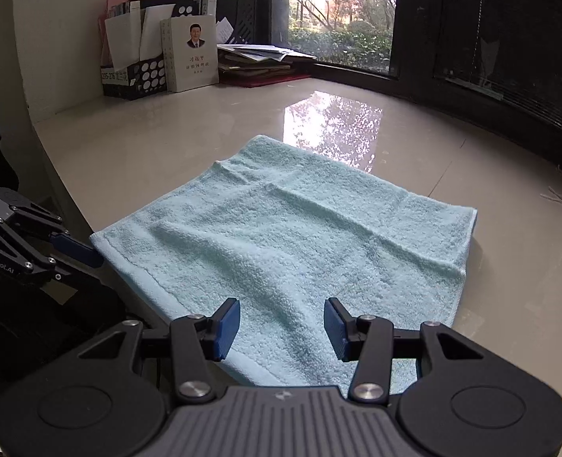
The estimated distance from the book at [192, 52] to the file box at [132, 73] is 18.2 cm.
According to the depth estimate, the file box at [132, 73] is 68.5 cm from the camera.
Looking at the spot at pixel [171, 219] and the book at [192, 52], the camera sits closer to the spot at pixel [171, 219].
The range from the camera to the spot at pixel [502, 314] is 19.7 cm.
